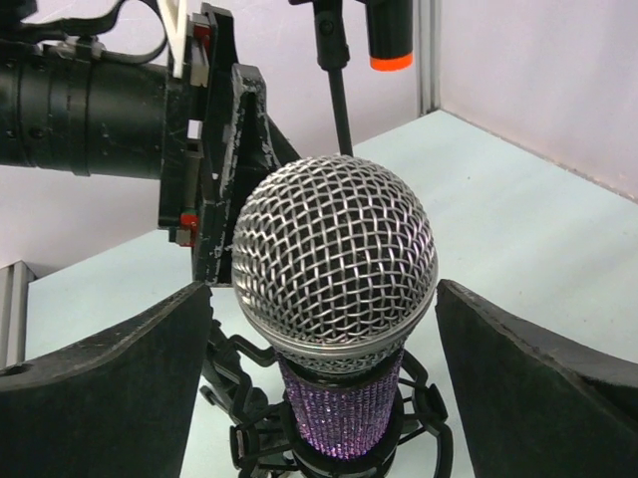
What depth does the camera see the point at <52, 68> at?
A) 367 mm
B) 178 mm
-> B
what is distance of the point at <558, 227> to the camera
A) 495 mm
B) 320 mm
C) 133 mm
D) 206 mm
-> A
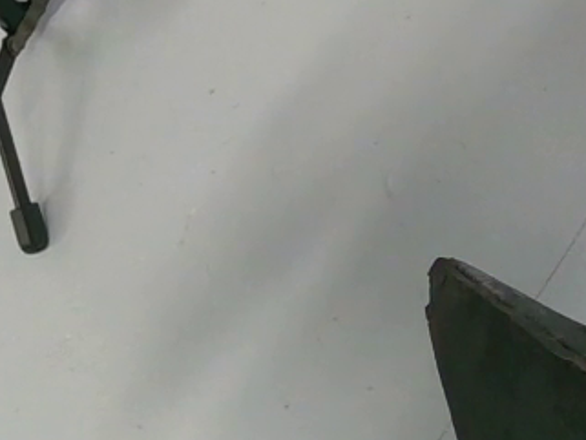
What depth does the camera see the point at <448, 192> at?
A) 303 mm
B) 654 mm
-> A
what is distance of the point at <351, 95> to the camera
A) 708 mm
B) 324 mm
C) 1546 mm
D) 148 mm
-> B
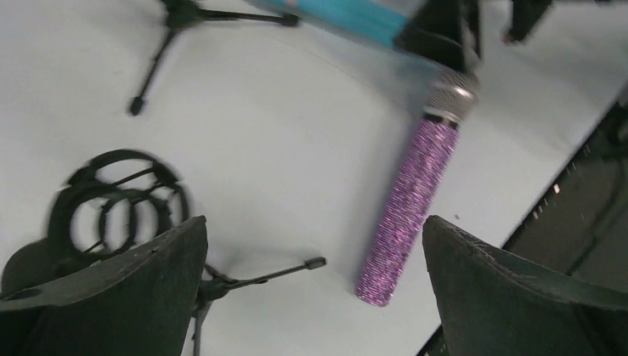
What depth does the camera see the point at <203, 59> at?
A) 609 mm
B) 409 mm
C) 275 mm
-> B
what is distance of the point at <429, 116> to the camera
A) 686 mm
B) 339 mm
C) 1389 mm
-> B
